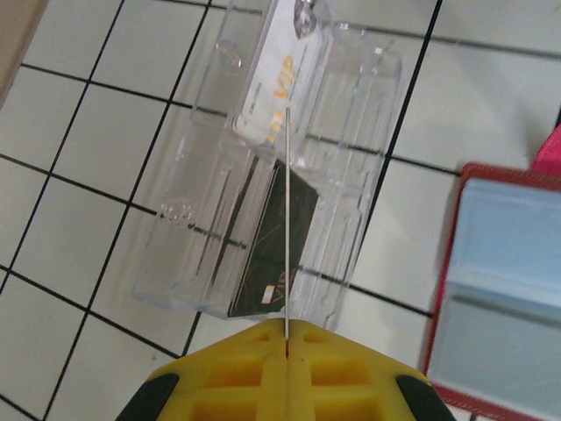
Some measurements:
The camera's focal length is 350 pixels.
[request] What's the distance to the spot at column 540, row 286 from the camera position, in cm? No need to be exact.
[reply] The spot at column 540, row 286 lies at roughly 21 cm from the camera.
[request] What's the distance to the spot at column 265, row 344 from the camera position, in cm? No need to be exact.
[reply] The spot at column 265, row 344 lies at roughly 8 cm from the camera.
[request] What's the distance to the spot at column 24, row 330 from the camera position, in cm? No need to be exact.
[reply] The spot at column 24, row 330 lies at roughly 31 cm from the camera.
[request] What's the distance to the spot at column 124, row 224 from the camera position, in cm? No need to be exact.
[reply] The spot at column 124, row 224 lies at roughly 30 cm from the camera.
